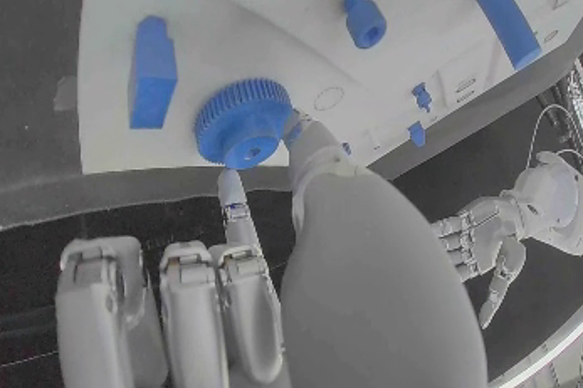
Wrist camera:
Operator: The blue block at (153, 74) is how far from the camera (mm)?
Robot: 55 millimeters.
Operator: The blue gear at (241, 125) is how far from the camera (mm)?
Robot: 114 millimeters.
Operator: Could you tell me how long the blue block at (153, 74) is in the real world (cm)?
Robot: 3.2 centimeters.
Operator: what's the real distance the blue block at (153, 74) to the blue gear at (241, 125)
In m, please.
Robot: 0.061 meters.
